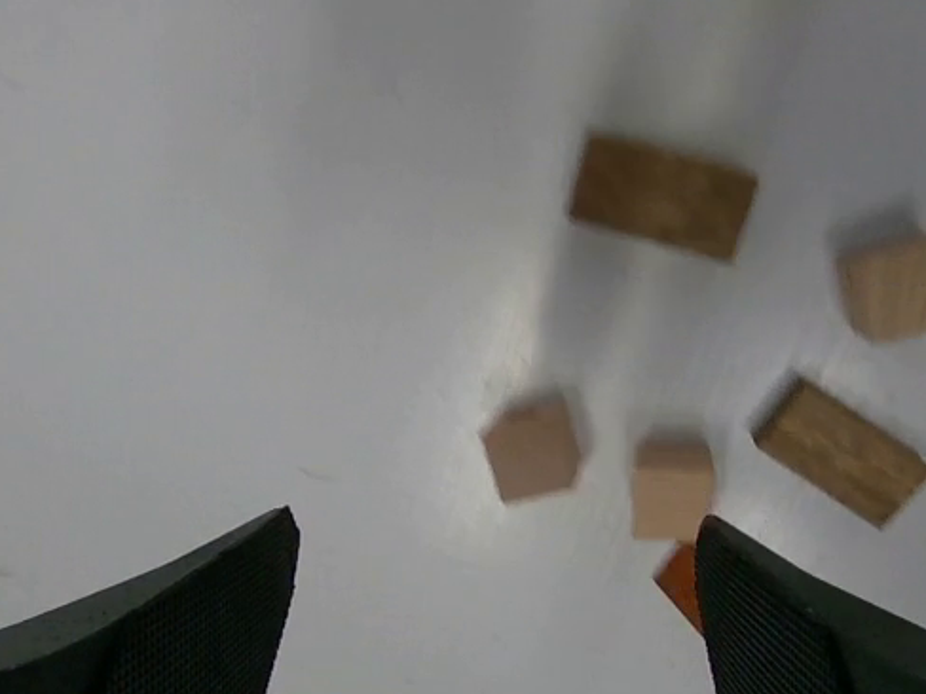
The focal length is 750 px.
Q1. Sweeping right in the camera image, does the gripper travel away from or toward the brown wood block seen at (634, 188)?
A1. toward

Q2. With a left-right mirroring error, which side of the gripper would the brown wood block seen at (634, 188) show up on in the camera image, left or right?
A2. left

